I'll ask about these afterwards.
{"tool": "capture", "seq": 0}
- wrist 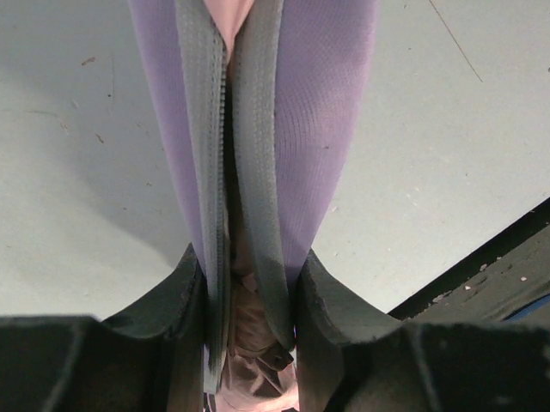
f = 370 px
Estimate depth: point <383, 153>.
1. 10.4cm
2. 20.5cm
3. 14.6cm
2
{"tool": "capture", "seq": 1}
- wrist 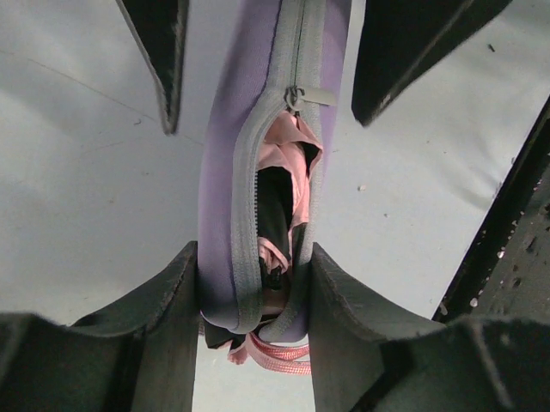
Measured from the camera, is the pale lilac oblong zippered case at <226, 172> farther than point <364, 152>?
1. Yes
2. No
2
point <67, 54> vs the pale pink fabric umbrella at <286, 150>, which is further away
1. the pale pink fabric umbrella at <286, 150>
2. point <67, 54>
2
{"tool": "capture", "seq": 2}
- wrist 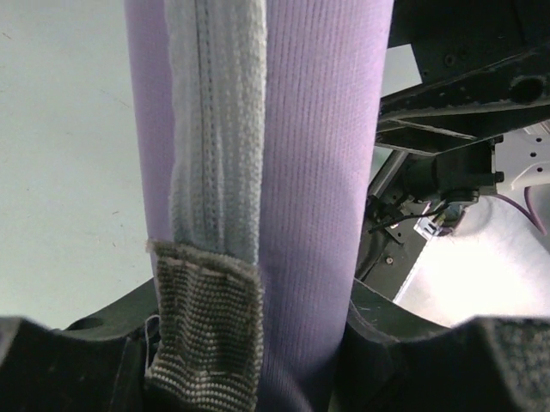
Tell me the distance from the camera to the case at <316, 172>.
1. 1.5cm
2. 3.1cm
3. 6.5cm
3
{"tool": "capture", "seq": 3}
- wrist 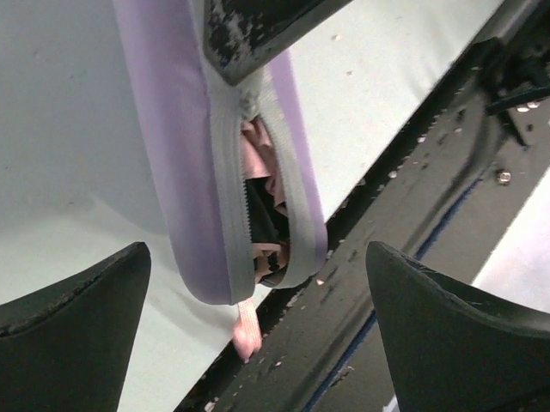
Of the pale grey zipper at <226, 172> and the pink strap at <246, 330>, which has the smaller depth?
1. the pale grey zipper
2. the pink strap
1
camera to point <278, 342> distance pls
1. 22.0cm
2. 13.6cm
1
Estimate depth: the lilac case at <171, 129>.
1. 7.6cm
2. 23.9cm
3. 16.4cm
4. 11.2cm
4
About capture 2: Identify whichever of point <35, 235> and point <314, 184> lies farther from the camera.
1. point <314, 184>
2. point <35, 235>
2
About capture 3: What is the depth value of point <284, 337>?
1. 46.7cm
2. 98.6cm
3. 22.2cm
3
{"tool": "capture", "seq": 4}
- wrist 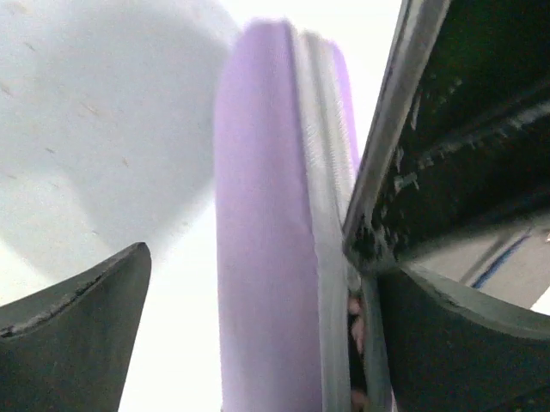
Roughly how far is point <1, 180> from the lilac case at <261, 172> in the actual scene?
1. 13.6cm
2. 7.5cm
1
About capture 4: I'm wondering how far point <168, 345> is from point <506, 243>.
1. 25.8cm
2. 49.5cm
1
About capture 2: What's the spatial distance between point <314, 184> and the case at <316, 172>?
0.2cm.
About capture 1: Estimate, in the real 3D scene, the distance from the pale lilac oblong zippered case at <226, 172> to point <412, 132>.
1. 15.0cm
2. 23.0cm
1
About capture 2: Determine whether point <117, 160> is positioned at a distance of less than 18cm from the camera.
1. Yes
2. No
2
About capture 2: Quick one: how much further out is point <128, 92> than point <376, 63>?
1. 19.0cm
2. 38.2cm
2
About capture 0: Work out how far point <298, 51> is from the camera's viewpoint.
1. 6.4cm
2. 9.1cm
2
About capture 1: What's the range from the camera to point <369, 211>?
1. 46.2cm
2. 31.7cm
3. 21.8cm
3
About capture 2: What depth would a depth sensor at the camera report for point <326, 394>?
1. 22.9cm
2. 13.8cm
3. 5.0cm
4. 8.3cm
4
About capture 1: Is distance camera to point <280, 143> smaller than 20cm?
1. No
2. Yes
2
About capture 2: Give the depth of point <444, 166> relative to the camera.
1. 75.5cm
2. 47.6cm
2
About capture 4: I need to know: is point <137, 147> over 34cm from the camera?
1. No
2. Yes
1
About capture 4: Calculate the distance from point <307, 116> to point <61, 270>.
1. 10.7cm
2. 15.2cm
2
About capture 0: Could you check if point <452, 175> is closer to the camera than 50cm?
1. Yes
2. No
1
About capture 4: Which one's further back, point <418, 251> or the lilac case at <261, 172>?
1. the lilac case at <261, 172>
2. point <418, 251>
1
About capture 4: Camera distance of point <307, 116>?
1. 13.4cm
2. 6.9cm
1
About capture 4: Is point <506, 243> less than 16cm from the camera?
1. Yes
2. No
2
